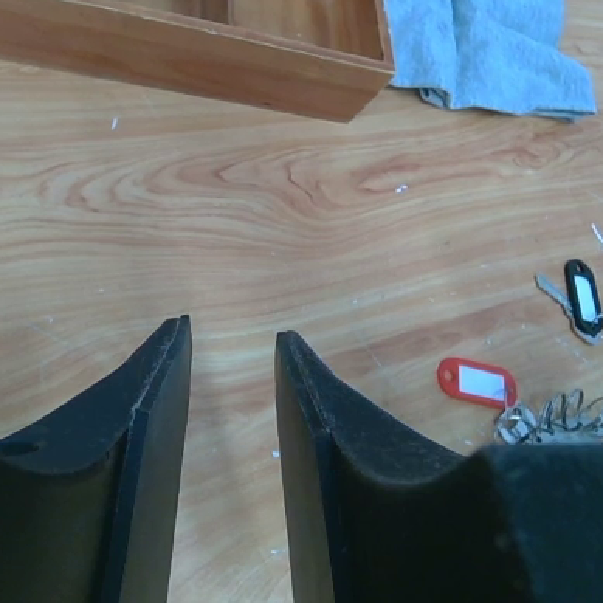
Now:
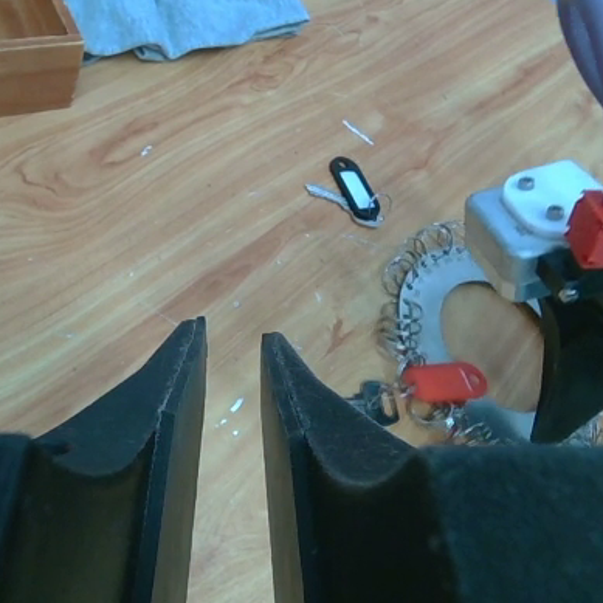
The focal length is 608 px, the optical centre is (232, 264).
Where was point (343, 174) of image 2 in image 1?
[576, 278]
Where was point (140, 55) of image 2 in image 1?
[424, 95]
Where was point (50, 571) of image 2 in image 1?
on the gripper
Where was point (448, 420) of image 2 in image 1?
out of view
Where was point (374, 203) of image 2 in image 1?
[599, 320]
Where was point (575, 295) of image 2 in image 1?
out of view
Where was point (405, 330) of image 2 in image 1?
hidden
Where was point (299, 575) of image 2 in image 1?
on the gripper
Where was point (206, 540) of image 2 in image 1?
hidden
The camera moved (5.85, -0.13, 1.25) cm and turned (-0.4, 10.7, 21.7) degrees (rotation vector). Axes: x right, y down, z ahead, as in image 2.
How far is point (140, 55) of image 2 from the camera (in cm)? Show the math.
Match in image 1: (424, 95)
Lens distortion: small
With the camera's turn undone = (424, 95) rotated by (0.4, -10.7, -21.7) degrees = (234, 59)
Shift in x = 234 - 140 = 94 px
Pixels from centre = 234 - 232 = 2 px
Depth = (focal length * move right - pixels from centre * move ahead) / shift = (608 * 5.85 - 2 * 1.25) / 94 = (3556.8 - 2.5) / 94 = 3554.3 / 94 = 37.8 cm
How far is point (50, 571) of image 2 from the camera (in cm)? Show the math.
Match in image 1: it moves with the camera, so can't triangulate
Depth ~ 4.5 cm
